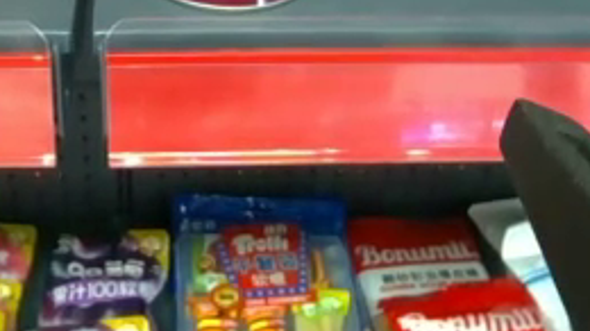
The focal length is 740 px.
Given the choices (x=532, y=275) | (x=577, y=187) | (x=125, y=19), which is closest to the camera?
(x=577, y=187)

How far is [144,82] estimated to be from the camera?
0.809 ft

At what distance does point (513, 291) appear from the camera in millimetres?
664

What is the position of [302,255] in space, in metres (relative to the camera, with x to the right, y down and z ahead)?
(0.005, 0.080, 0.674)

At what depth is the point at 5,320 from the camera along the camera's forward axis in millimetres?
581

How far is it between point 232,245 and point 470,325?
206mm

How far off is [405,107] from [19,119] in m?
0.132

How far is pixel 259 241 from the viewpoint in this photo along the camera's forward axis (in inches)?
26.56

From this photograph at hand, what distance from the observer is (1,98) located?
238mm

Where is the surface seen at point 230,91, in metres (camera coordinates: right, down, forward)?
(-0.022, -0.025, 0.251)

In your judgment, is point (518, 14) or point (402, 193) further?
point (402, 193)

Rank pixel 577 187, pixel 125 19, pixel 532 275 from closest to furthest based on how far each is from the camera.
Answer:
pixel 577 187, pixel 125 19, pixel 532 275

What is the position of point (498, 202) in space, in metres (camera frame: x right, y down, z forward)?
(0.190, 0.036, 0.751)

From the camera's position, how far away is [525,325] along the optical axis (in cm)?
63.6

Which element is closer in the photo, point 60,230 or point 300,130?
point 300,130

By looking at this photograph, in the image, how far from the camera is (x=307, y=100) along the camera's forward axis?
25.5 centimetres

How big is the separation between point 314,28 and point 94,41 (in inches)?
2.94

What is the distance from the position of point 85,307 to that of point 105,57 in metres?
0.428

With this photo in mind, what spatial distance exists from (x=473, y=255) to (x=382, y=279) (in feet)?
0.306

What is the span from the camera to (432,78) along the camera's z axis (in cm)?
26.1

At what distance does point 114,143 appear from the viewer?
251mm

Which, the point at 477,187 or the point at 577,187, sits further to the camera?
the point at 477,187

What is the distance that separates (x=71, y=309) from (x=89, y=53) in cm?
42.7
